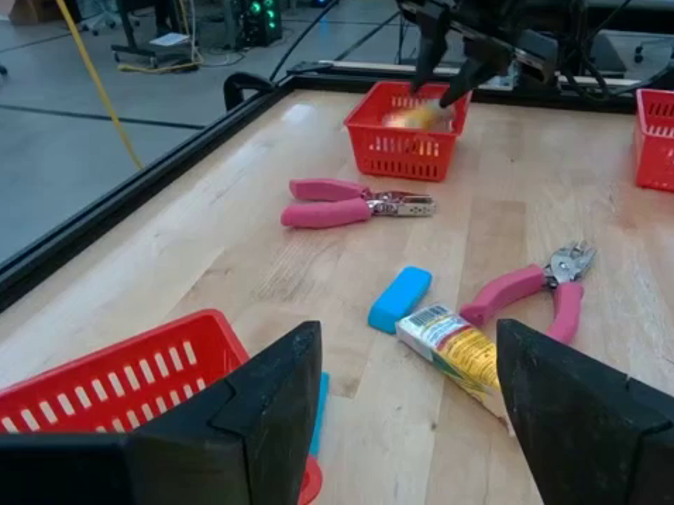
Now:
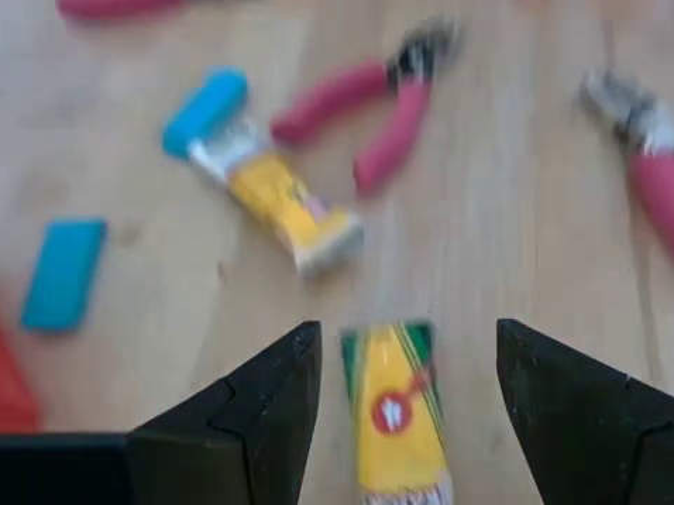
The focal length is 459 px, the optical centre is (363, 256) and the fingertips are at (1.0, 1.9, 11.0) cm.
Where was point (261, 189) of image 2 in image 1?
[475, 355]
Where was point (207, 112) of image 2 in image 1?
[406, 296]
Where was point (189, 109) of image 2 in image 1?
[387, 295]
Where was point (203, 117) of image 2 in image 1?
[404, 300]
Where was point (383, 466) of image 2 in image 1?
out of view
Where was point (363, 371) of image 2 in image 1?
out of view
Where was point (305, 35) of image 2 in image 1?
[465, 245]
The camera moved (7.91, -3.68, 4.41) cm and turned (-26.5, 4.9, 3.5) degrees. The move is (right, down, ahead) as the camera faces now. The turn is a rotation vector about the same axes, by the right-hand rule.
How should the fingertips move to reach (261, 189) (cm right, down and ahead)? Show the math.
Same point in image 1: (475, 355)
Lens distortion: small
Corrected for the turn = (475, 355) rotated by (26.5, -4.9, -3.5) degrees = (434, 133)
Shift in x = 434 - 261 = 173 px
Pixels from centre = 434 - 363 = 71 px
Depth = (focal length * move right - pixels from centre * move ahead) / shift = (459 * 7.91 - 71 * 4.41) / 173 = (3630.69 - 313.11) / 173 = 3317.58 / 173 = 19.2 cm
Right of the camera = (x - centre x) * depth / focal length = (261 - 363) * 19.2 / 459 = -4.3 cm
Down from the camera = (y - centre y) * depth / focal length = (189 - 256) * 19.2 / 459 = -2.8 cm
From the fingertips = (right, down, depth) - fingertips = (-4.3, -2.8, 19.2) - (1.0, 1.9, 11.0) = (-5.3, -4.7, 8.2) cm
Would closing now pinch that exact spot? no
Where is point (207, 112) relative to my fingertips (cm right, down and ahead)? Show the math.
Same point in image 1: (406, 296)
Lens distortion: small
Corrected for the turn = (406, 296) rotated by (26.5, -4.9, -3.5) degrees = (363, 74)
Shift in x = 363 - 207 = 156 px
Pixels from centre = 363 - 363 = 0 px
Depth = (focal length * move right - pixels from centre * move ahead) / shift = (459 * 7.91 - 0 * 4.41) / 156 = (3630.69 - 0) / 156 = 3630.69 / 156 = 23.3 cm
Right of the camera = (x - centre x) * depth / focal length = (207 - 363) * 23.3 / 459 = -7.9 cm
Down from the camera = (y - centre y) * depth / focal length = (112 - 256) * 23.3 / 459 = -7.3 cm
From the fingertips = (right, down, depth) - fingertips = (-7.9, -7.3, 23.3) - (1.0, 1.9, 11.0) = (-8.9, -9.2, 12.3) cm
Would closing now pinch that exact spot? no
